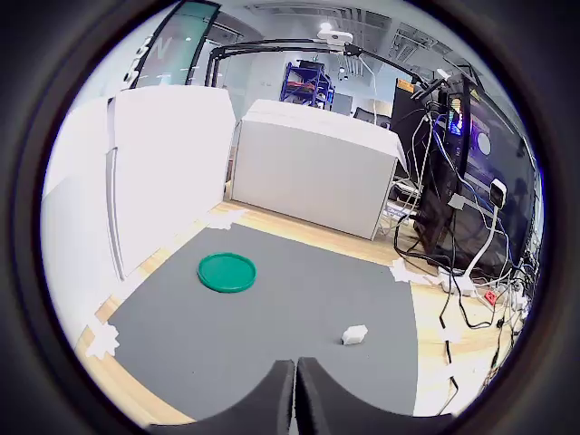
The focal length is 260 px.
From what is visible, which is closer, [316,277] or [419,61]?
[316,277]

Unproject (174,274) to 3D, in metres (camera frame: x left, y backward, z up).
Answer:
(0.171, -0.328, -0.071)

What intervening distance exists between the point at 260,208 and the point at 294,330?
0.35 m

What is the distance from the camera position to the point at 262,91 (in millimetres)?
3893

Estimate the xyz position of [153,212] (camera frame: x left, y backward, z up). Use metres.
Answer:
(0.211, -0.334, 0.019)

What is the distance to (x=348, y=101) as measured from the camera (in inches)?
192.72

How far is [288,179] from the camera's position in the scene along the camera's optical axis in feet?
1.77

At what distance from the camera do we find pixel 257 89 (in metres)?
3.89

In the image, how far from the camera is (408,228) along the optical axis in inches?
25.22

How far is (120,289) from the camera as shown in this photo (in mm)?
259

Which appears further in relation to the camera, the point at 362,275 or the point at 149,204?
the point at 362,275

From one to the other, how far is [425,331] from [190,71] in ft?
11.45

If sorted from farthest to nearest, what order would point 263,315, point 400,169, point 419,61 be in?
point 419,61
point 400,169
point 263,315

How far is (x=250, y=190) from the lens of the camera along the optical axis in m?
0.58

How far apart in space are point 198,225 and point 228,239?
0.07 metres

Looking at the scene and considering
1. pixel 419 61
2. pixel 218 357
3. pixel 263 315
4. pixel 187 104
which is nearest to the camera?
pixel 218 357

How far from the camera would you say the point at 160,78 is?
2.06 m

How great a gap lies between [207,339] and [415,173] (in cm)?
58.1

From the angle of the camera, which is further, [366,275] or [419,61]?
[419,61]

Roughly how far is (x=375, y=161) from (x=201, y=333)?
42.5 centimetres

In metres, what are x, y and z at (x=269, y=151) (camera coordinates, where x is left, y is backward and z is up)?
(0.048, -0.524, 0.153)

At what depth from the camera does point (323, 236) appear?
1.701 feet

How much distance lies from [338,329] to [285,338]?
0.07 meters
